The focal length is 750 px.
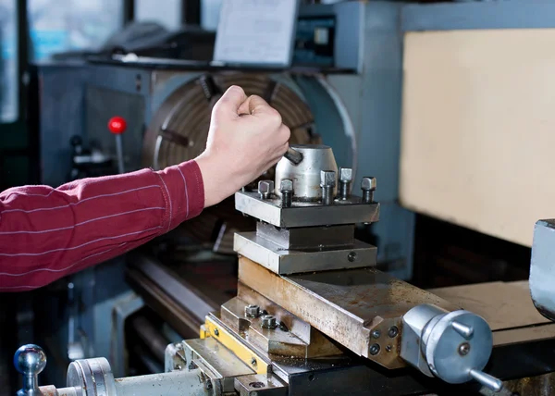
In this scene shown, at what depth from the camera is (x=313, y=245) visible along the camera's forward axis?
3.26 ft

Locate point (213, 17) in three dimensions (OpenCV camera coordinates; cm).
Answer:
(-35, -97, 403)

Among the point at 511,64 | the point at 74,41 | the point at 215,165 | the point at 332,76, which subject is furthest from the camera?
the point at 74,41

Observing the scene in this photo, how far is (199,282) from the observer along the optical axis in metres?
1.63

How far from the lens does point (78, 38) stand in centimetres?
390

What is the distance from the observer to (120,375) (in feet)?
6.07

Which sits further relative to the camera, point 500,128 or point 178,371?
point 500,128

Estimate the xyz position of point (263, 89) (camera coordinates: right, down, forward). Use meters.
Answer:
(-0.03, -0.24, 1.65)

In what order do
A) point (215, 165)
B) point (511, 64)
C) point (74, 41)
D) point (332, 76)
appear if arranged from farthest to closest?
point (74, 41) > point (332, 76) > point (511, 64) > point (215, 165)

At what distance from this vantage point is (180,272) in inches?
67.2

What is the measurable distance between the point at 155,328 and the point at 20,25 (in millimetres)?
2065

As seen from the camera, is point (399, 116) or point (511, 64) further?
point (399, 116)

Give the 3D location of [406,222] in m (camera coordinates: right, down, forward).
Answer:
(0.33, 0.06, 1.94)

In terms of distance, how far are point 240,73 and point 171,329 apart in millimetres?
626

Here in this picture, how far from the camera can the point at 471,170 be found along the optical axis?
1.59m

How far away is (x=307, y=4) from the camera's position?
2.15 m

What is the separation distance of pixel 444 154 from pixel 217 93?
1.72ft

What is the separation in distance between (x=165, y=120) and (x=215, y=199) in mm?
711

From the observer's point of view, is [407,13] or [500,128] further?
[407,13]

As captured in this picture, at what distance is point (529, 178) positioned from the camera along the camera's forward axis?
4.64 ft

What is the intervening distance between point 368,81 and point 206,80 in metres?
0.44

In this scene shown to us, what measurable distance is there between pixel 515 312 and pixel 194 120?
31.3 inches

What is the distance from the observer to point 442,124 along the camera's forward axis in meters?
1.69
